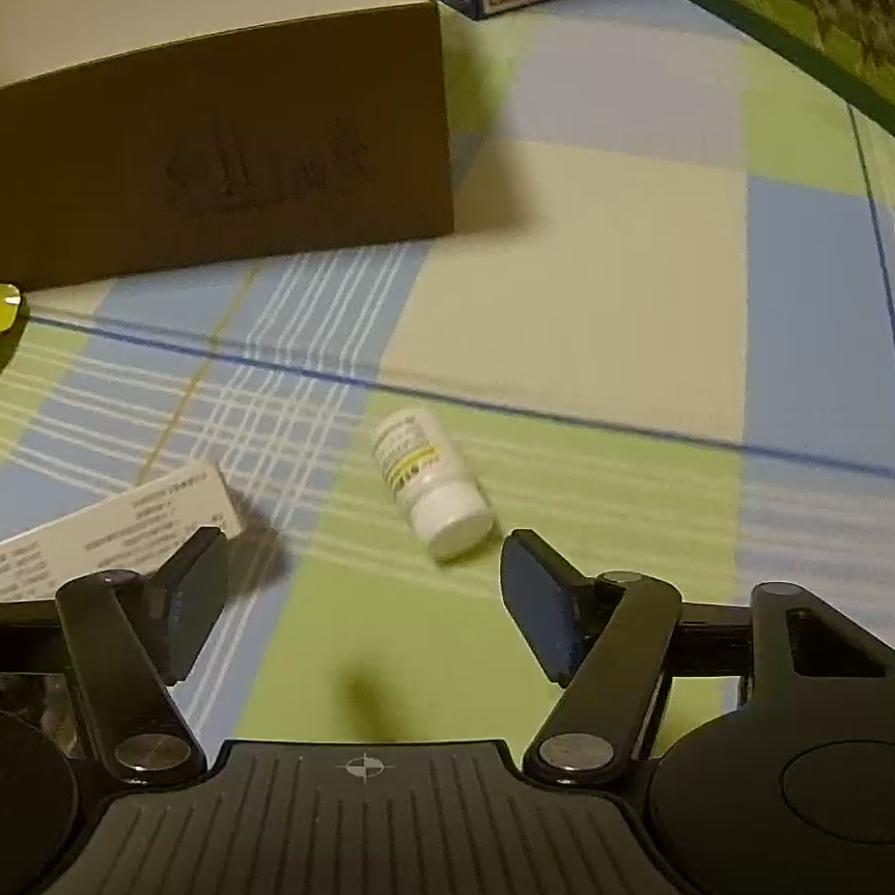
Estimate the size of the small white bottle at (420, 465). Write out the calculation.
Physical size ≈ 5.4 cm
Edge pixels: (391, 416), (472, 551)
Size in pixels = sqrt((472 - 391)^2 + (551 - 416)^2) = 157 px
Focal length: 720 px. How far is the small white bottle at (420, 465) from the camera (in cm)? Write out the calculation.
Depth = focal length * physical size / size in pixels = 720 * 5.4 / 157 = 24.8 cm
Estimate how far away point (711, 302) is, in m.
0.29
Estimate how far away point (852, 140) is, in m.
0.35
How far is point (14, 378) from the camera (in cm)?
31.9
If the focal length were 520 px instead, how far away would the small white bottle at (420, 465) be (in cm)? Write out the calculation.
Depth = focal length * physical size / size in pixels = 520 * 5.4 / 157 = 17.9 cm
